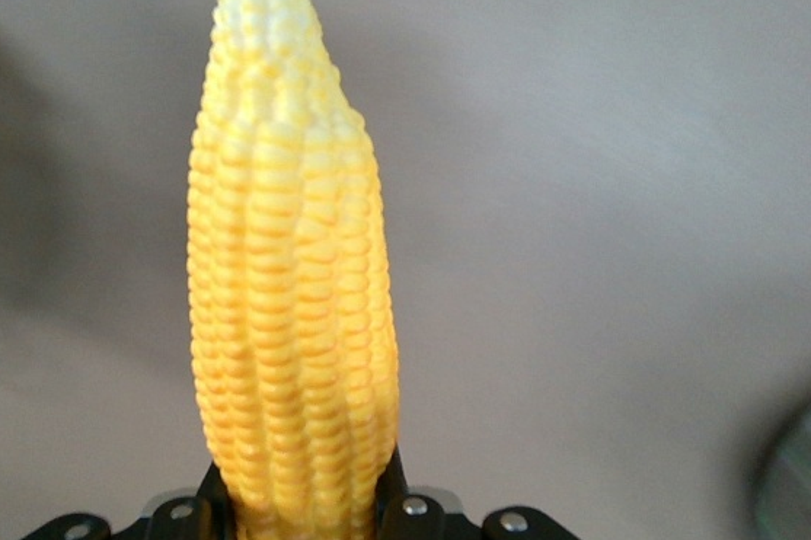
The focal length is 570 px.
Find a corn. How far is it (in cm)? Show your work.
Pixel: (294, 345)
Opposite edges: (188, 272), (386, 263)
Size in pixels = sqrt((386 - 188)^2 + (272 - 263)^2) = 198 px
Real size ≈ 4.0 cm
Distance from the camera = focal length * real size / size in pixels = 570 * 4.0 / 198 = 11.5 cm
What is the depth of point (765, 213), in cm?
32.4
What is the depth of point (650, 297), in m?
0.350
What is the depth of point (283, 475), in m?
0.116
